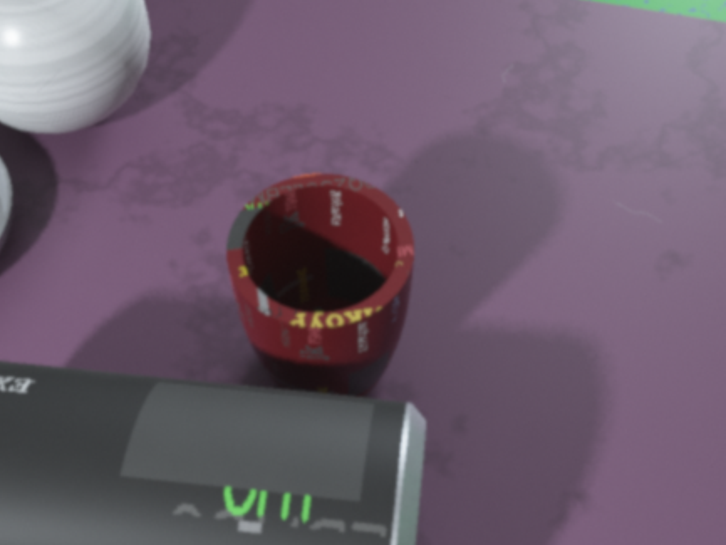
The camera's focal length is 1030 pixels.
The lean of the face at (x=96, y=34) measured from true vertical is 27 deg.
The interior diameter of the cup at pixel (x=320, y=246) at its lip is 0.040 m.
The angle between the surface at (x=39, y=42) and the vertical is 38 deg.
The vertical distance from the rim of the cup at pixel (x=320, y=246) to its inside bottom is 0.050 m.
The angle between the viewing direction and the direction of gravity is 34 deg.
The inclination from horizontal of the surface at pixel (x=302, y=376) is 84 deg.
